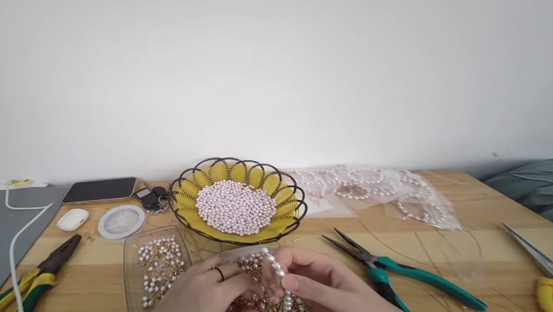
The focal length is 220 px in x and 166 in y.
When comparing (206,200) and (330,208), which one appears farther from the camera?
(330,208)

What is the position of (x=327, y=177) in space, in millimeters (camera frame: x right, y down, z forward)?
(88, 53, 514)

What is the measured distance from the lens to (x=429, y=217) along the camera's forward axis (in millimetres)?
488

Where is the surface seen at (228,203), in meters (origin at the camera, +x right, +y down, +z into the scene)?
(-0.084, 0.114, 0.415)

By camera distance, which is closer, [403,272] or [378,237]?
[403,272]

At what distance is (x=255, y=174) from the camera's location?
469mm

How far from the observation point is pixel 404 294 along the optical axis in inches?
14.56

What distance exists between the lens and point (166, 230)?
0.364 metres

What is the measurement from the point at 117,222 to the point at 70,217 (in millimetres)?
88

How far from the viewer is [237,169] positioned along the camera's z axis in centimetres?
47.2

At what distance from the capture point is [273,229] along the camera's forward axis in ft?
1.212

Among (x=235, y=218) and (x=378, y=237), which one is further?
(x=378, y=237)

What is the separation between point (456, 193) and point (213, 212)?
42.4 cm

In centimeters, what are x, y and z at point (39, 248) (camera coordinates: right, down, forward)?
(-38.7, 21.7, 29.5)

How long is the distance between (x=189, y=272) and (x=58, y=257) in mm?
212

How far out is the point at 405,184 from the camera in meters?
0.531

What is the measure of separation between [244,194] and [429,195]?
0.311 metres

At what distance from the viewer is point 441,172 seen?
615mm

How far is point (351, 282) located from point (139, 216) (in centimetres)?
31.2

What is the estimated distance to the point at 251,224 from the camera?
385 mm

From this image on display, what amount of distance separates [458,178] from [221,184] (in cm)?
45.3
